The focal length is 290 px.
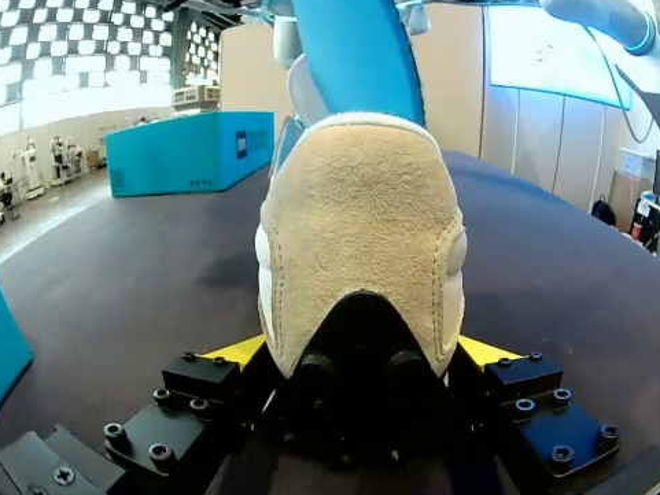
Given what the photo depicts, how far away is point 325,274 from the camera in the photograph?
6.9 cm

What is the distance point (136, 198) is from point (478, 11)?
2449 mm

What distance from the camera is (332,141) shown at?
0.221ft

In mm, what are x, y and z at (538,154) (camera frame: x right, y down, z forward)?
(1749, -777, 1896)

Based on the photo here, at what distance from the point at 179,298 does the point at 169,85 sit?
680.1 centimetres

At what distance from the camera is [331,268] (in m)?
0.069

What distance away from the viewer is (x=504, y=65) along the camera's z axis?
1420mm

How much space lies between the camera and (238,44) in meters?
2.178

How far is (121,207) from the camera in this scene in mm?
432

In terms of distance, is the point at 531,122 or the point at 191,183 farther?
the point at 531,122

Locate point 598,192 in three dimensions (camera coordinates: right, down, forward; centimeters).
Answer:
(254.9, -48.6, 184.2)

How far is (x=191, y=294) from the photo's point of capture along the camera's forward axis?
20.7 cm

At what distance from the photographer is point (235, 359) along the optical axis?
8.6cm

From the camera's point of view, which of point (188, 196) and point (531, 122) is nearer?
point (188, 196)

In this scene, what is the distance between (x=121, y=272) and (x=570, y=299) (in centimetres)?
40.1

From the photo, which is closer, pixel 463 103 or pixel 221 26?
pixel 463 103

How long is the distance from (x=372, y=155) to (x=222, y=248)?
24.4cm

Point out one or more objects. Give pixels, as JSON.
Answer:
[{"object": "blue underside", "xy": [340, 17]}]
